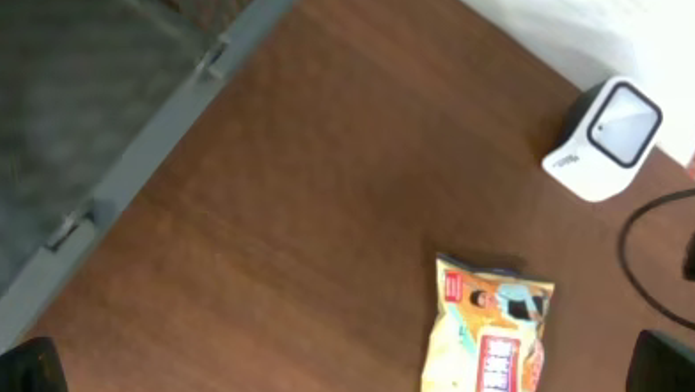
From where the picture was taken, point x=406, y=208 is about 0.617 m away.
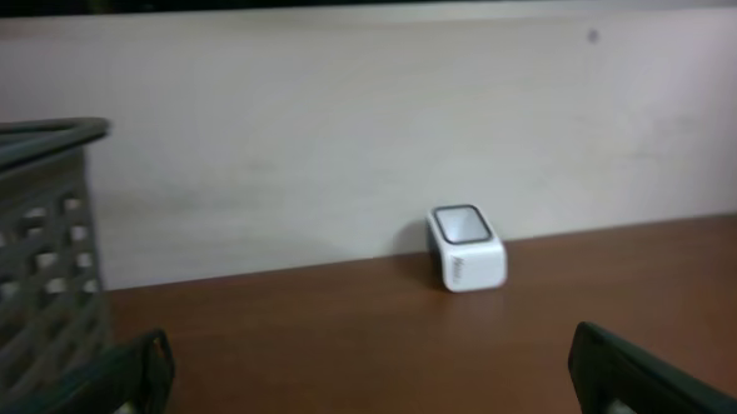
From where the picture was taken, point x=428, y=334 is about 0.488 m away.
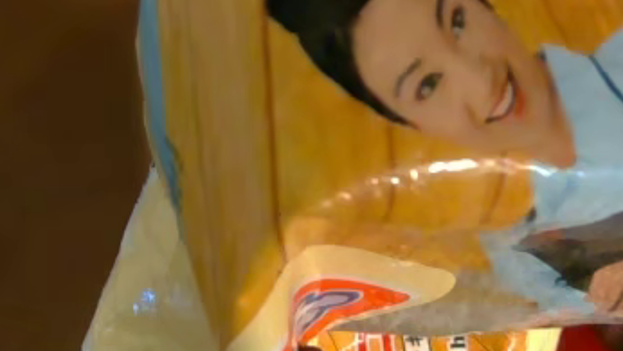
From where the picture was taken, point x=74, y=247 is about 0.247 m away.
